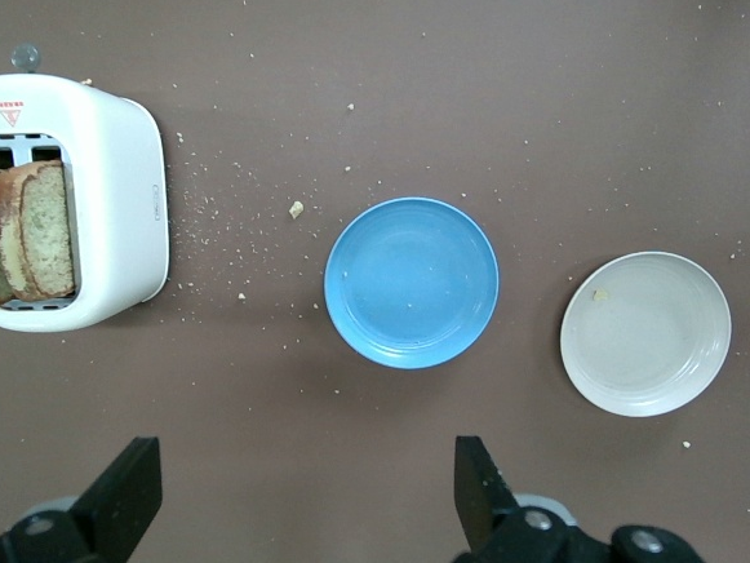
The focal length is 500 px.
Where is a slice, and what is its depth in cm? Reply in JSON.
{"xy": [29, 198], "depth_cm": 37.3}
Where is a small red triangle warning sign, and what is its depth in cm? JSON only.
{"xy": [10, 114], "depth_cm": 40.9}
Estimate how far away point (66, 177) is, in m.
0.418
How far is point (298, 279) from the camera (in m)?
0.588
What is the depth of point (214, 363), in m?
0.603
